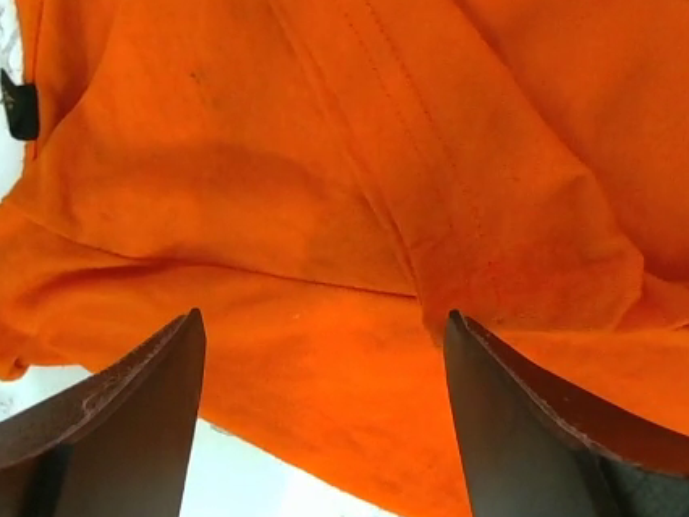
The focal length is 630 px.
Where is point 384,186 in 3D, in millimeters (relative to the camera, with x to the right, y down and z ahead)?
(10, -19, 169)

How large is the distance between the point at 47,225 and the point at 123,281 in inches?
1.12

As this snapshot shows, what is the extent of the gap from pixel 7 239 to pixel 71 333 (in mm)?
43

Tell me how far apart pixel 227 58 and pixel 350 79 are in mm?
37

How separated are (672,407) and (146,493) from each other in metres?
0.137

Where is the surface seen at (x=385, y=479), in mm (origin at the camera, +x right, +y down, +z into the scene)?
(13, 71, 204)

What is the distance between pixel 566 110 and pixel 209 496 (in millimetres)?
196

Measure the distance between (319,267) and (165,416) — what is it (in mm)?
78

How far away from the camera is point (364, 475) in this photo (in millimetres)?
207

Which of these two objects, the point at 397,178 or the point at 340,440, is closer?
the point at 397,178

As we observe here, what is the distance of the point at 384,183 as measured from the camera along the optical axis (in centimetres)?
16.9

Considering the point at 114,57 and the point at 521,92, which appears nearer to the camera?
the point at 521,92

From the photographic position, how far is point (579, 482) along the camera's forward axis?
7.1cm

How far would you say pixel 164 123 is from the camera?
18.6cm

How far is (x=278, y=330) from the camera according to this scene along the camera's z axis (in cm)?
19.9

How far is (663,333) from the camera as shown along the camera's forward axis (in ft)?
0.516

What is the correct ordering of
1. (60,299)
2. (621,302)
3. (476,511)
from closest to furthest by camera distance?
(476,511)
(621,302)
(60,299)

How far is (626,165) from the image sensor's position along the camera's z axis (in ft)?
0.499

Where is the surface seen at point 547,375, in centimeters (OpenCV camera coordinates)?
(3.3, 1.9, 10.5)

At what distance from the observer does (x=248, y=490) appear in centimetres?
24.2

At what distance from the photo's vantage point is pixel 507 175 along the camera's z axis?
160 mm

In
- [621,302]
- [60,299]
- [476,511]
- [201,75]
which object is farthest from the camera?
[60,299]

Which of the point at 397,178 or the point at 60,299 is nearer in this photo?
the point at 397,178
